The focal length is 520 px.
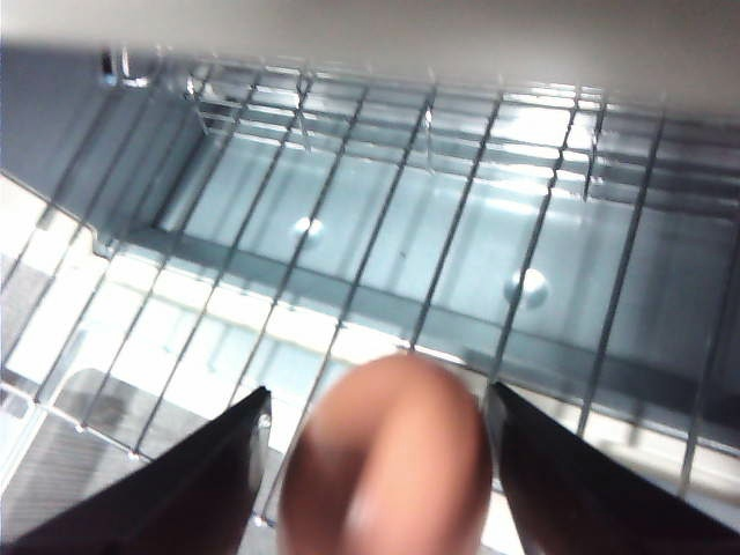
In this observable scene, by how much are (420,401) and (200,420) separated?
5.83 inches

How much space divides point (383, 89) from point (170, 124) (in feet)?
0.35

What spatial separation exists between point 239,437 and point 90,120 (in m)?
0.18

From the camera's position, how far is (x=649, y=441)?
0.528ft

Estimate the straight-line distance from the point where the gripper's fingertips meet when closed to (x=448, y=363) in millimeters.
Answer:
63

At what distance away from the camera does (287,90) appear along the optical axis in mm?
233

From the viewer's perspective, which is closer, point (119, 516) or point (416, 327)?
point (119, 516)

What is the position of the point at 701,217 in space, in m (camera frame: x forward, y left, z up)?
(0.190, -0.117, 0.021)

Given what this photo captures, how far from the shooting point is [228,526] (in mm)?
95

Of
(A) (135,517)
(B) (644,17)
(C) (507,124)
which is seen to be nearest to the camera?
(A) (135,517)

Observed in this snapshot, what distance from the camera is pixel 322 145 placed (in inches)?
9.60

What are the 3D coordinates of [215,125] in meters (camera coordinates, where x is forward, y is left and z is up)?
(0.263, 0.082, 0.076)

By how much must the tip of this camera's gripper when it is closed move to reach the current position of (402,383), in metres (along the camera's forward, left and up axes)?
(-0.009, -0.004, 0.006)

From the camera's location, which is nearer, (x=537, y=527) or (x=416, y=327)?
(x=537, y=527)

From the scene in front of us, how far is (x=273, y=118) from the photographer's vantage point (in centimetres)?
24.6

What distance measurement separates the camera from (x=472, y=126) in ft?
0.69

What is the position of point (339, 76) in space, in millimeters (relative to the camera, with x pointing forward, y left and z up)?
(218, 17, 83)

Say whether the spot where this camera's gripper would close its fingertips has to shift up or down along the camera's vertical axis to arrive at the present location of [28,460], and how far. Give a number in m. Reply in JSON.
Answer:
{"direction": "down", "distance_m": 0.058}

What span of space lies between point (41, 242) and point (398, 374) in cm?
17.4

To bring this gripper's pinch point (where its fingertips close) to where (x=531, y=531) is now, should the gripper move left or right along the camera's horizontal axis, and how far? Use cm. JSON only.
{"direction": "right", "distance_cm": 2.7}

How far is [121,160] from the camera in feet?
0.76

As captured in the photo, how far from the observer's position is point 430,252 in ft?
0.69

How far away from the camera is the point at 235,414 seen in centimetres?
10.5

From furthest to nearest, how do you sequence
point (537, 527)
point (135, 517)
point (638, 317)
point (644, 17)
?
point (638, 317)
point (644, 17)
point (537, 527)
point (135, 517)

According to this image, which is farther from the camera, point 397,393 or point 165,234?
point 165,234

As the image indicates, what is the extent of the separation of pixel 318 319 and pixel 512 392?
0.10m

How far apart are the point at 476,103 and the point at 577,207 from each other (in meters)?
0.06
